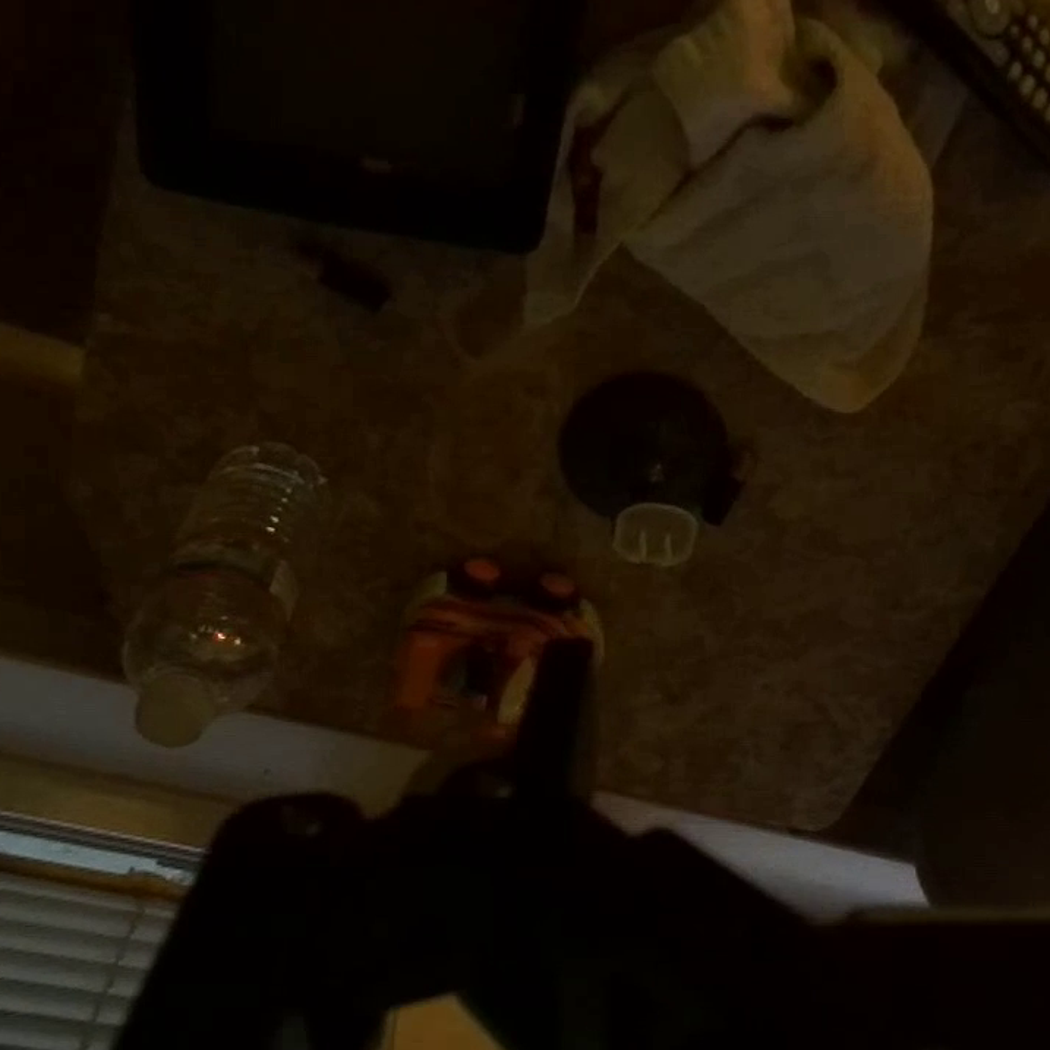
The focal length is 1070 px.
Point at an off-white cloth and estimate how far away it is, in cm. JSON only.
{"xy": [743, 170], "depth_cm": 47.4}
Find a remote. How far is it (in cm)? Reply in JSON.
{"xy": [1003, 49], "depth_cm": 47.0}
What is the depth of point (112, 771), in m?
0.73
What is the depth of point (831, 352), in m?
0.57
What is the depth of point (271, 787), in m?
0.74
